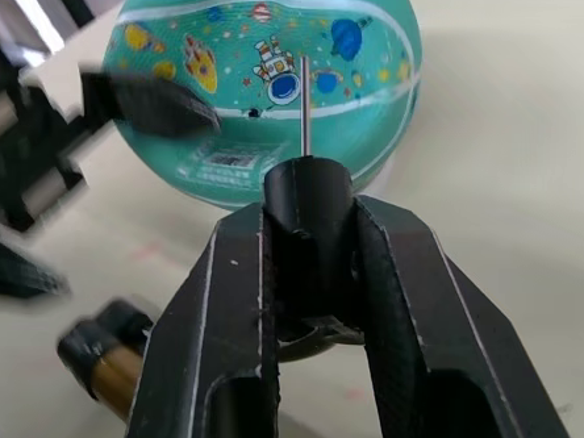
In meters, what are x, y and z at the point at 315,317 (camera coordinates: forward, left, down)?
(0.085, -0.004, 0.016)

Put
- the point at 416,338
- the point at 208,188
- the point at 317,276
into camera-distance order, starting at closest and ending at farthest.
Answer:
the point at 416,338
the point at 317,276
the point at 208,188

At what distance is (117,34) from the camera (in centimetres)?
27.0

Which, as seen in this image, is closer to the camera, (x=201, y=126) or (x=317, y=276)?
(x=317, y=276)

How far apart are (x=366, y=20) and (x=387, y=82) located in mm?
29

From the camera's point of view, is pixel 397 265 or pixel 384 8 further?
pixel 384 8

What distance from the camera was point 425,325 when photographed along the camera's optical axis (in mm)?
65

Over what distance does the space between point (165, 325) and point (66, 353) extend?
21.0cm

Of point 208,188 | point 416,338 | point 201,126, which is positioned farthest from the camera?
point 208,188

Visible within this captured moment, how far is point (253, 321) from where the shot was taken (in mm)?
64

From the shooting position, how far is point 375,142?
23.9cm

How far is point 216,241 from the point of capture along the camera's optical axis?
0.079 meters

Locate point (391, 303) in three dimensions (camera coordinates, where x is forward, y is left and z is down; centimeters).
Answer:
(7.1, -1.3, 1.1)

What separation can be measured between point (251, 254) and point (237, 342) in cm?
1.6

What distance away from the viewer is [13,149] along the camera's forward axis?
0.188 metres

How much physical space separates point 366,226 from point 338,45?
169mm

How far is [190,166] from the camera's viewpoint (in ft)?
0.845

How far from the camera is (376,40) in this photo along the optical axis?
229mm

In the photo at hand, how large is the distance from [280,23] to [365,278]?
0.200 meters

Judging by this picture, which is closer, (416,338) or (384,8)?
(416,338)

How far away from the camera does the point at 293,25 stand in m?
0.245

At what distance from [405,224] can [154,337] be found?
0.135 ft

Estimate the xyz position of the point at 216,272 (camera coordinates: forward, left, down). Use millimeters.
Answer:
(72, 11, 7)
